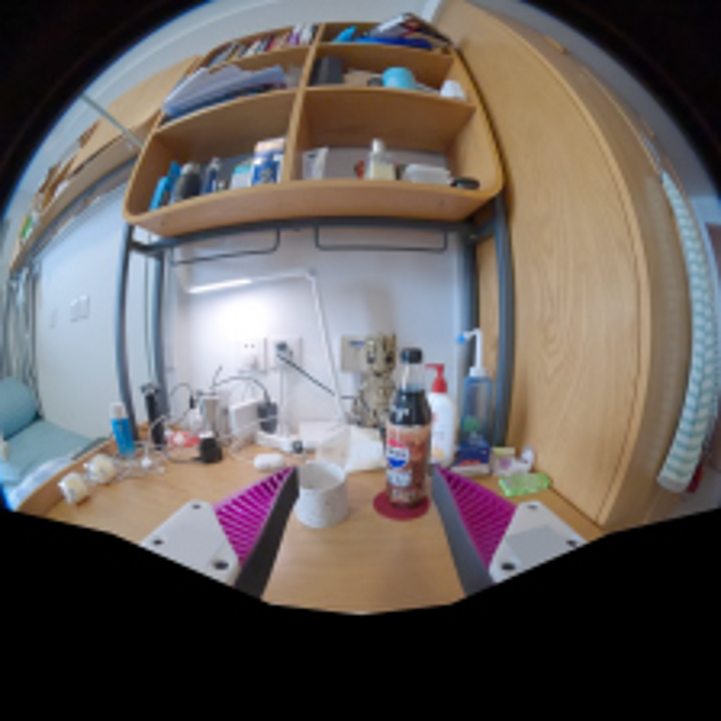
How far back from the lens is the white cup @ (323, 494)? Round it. Approximately 33 cm.
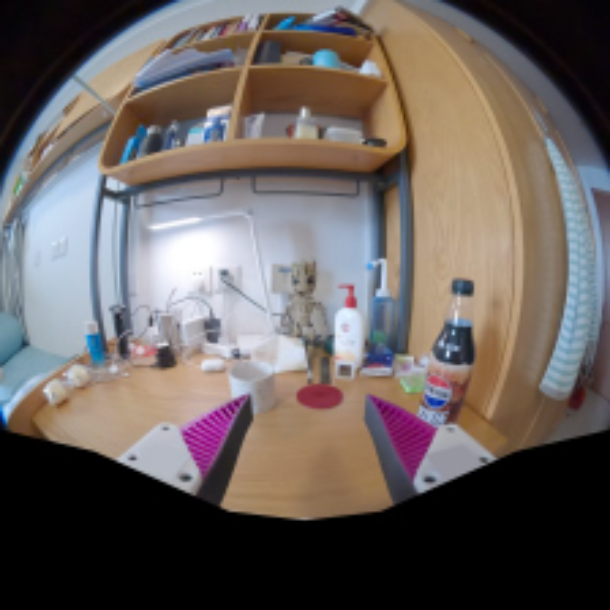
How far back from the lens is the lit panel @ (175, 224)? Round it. Approximately 67 cm.
